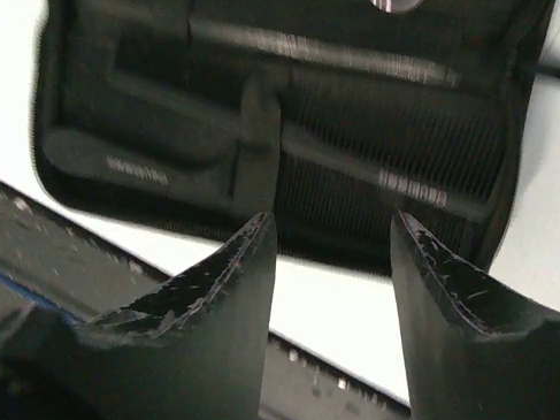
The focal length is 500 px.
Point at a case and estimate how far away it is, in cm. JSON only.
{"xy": [244, 96], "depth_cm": 21.9}
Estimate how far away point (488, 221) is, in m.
0.21
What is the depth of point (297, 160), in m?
0.22
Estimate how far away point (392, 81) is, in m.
0.21
